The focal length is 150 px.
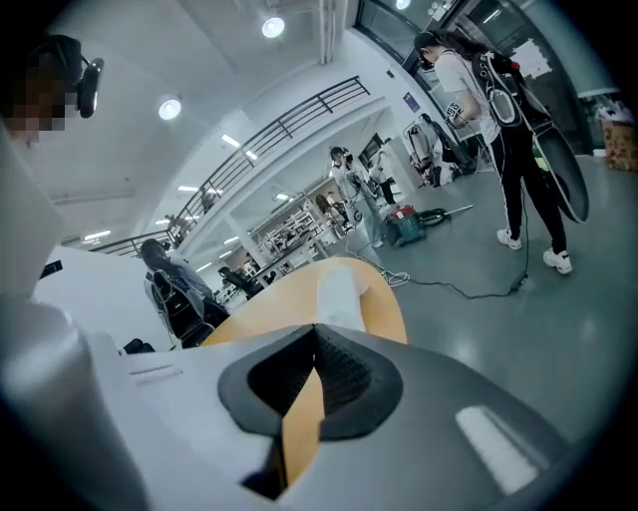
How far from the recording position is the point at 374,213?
1879 mm

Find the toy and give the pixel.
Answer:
(339,292)
